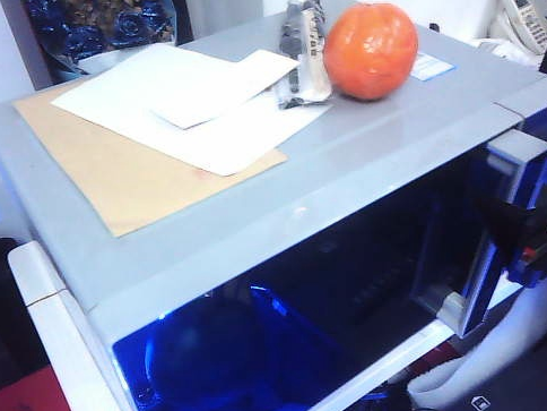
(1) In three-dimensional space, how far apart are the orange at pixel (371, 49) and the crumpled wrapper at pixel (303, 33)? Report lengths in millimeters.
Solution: 148 millimeters
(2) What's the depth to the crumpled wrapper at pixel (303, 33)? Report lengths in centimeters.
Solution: 53.0 centimeters
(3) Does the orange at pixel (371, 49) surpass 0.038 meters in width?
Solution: Yes
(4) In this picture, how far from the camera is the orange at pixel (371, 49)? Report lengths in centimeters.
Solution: 40.2 centimeters
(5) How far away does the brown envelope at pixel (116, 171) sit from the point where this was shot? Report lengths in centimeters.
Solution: 39.1 centimeters
